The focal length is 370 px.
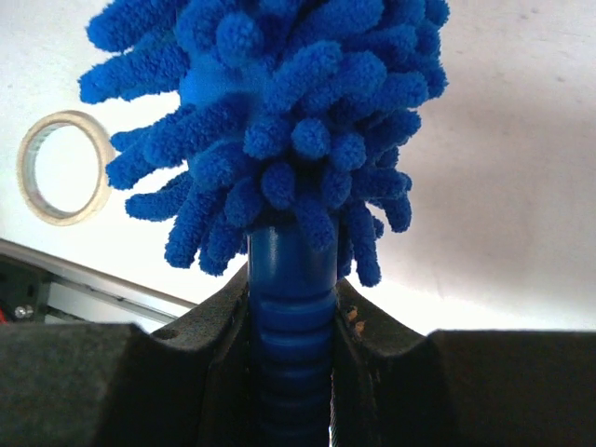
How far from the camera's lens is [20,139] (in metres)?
0.323

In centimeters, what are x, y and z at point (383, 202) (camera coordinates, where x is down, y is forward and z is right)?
(-0.7, 10.7, 2.5)

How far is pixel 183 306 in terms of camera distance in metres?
0.292

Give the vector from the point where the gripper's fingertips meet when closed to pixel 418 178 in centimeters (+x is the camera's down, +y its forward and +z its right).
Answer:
(-5.0, 9.4, 8.2)

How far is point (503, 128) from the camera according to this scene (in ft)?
0.755

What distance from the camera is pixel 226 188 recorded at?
0.292ft

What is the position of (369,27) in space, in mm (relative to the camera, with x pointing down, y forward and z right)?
(-44, 80, 16)

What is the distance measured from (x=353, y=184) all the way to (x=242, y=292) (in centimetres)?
4.4

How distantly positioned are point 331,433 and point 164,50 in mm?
110

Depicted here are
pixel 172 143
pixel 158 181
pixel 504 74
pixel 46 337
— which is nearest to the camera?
pixel 46 337

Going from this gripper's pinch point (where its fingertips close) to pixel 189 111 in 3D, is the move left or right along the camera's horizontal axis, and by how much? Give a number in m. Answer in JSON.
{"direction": "left", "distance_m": 0.023}

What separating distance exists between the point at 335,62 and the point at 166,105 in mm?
244

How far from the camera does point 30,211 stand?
324mm

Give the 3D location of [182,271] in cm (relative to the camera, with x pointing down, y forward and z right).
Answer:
(3.5, 29.1, -9.1)

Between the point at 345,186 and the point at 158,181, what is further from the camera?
the point at 158,181

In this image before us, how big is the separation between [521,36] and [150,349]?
10.80 inches

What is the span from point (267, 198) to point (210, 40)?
0.118 feet

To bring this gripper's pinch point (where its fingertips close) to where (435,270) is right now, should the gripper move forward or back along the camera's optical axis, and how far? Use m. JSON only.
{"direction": "forward", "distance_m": 0.095}

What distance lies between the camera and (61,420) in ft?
0.098

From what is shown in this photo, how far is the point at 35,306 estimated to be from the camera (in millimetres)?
315

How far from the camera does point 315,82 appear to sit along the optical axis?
78 millimetres

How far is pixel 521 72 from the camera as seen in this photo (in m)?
0.226

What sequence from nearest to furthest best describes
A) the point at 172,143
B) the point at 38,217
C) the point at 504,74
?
the point at 172,143
the point at 504,74
the point at 38,217

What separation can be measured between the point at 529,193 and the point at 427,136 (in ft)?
0.235

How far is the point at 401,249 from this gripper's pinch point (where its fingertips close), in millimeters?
123

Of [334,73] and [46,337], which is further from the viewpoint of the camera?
[334,73]
